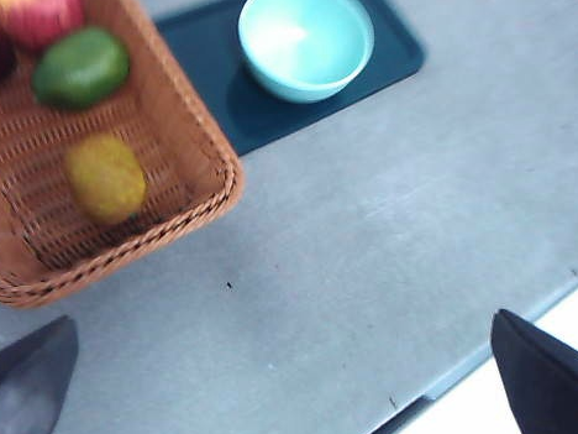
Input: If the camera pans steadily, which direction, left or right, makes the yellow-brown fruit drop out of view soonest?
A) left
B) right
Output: B
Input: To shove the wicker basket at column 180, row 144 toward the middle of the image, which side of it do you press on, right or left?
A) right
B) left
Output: B
